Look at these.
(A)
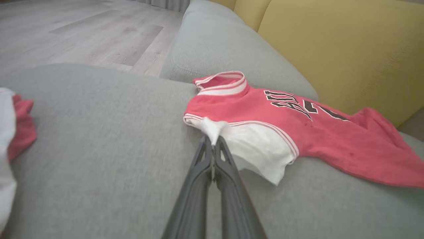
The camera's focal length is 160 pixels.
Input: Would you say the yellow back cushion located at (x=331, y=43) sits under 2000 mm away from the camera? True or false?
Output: true
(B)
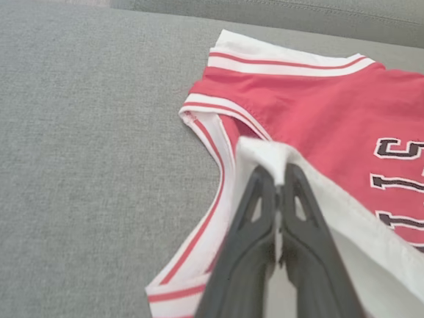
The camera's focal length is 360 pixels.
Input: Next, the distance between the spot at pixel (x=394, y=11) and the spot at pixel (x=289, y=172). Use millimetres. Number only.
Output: 570
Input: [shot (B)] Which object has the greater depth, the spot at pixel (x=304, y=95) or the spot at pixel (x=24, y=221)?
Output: spot at pixel (x=304, y=95)
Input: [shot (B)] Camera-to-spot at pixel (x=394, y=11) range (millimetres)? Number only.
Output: 534
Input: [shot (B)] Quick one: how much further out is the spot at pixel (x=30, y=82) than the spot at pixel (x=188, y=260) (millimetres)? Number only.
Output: 84
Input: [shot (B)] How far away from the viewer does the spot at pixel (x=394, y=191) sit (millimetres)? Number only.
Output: 245
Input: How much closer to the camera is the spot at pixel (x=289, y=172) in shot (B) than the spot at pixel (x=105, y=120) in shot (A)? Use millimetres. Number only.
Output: 97
